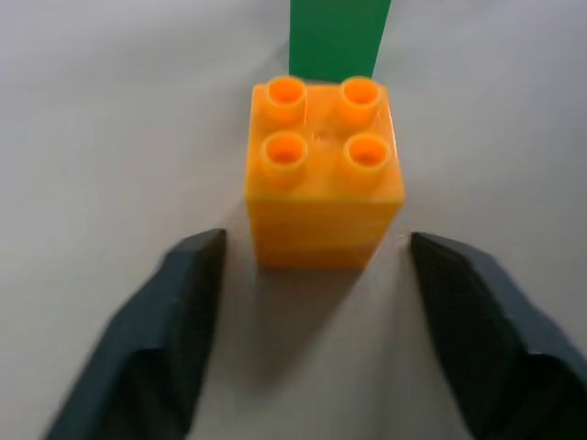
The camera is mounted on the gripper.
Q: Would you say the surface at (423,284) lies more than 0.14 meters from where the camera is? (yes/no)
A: No.
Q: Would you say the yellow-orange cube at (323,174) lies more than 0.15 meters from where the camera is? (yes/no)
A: No.
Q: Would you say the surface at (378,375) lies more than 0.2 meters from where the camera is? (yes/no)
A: No.
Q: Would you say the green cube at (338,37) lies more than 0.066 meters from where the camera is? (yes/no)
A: Yes.
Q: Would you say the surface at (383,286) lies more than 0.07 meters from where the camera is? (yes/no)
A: Yes.
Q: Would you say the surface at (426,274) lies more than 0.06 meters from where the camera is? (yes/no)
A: Yes.
